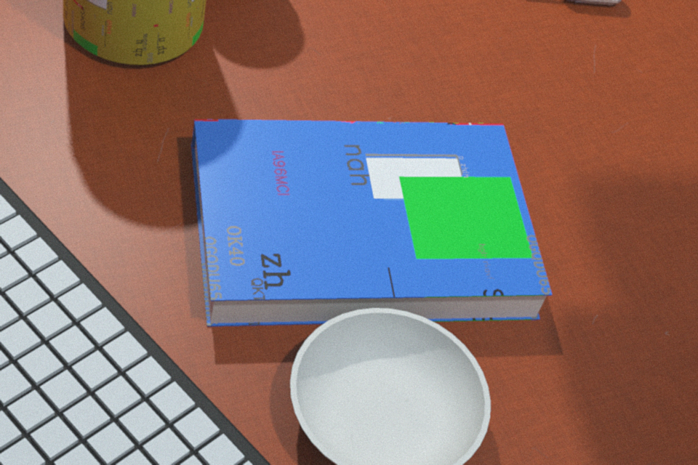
the spot at (398,452) depth from viewpoint: 25.9 inches.
foreground pick, the spot at (170,262) vs the spot at (528,92): The spot at (170,262).
the bowl at pixel (390,391) depth (from camera): 26.8 inches.
the book at pixel (362,221) range from camera: 28.5 inches.
the spot at (178,434) camera range: 24.9 inches.
the spot at (601,293) z-depth: 29.6 inches.
the spot at (654,202) distance to camera: 31.8 inches.
viewer distance to the spot at (354,207): 28.7 inches.
